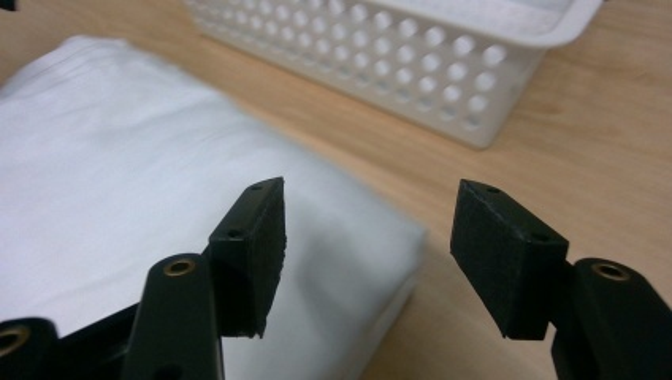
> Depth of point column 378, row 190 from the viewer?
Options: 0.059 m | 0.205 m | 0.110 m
0.205 m
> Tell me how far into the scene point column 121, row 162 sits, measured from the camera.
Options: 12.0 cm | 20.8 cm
20.8 cm
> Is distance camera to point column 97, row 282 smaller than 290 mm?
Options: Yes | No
Yes
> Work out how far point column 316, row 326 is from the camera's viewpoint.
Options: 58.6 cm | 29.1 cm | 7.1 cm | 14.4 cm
14.4 cm
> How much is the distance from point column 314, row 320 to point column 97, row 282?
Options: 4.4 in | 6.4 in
4.4 in
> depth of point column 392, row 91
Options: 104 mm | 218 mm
218 mm
